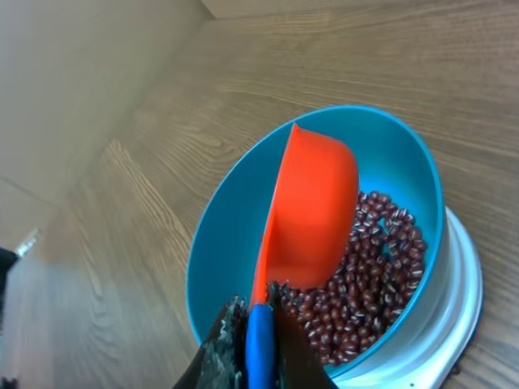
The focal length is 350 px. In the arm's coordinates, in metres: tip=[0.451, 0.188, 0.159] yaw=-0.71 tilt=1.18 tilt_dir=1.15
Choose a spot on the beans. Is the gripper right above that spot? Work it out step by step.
Beans: at (383, 269)
Going straight down, the gripper lands at: (360, 365)
Offset right in the picture ≈ -0.001 m
Offset up in the picture ≈ 0.064 m
Picture right, in the arm's axes = (cos(yaw), sin(yaw)) = (cos(-0.71), sin(-0.71)) = (0.758, -0.652)
Picture up, in the arm's axes = (-sin(yaw), cos(yaw)) = (0.652, 0.758)
Move = offset right · picture right + offset up · picture up = -0.001 · (0.758, -0.652) + 0.064 · (0.652, 0.758) = (0.041, 0.049) m
Goal = tip + move = (0.451, 0.188) + (0.041, 0.049) = (0.492, 0.237) m
Distance to move = √(0.041² + 0.049²) = 0.064 m
Lined up (within 0.02 m)? 0.064 ≥ 0.02, so no
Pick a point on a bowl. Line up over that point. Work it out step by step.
Bowl: at (231, 233)
Going straight down, the gripper lands at: (360, 365)
Offset right in the picture ≈ -0.101 m
Offset up in the picture ≈ 0.110 m
Picture right, in the arm's axes = (cos(yaw), sin(yaw)) = (cos(-0.71), sin(-0.71)) = (0.758, -0.652)
Picture up, in the arm's axes = (-sin(yaw), cos(yaw)) = (0.652, 0.758)
Move = offset right · picture right + offset up · picture up = -0.101 · (0.758, -0.652) + 0.110 · (0.652, 0.758) = (-0.005, 0.149) m
Goal = tip + move = (0.451, 0.188) + (-0.005, 0.149) = (0.446, 0.337) m
Distance to move = √((-0.005)² + 0.149²) = 0.149 m
Lined up before moving (within 0.02 m)? 0.149 ≥ 0.02, so no
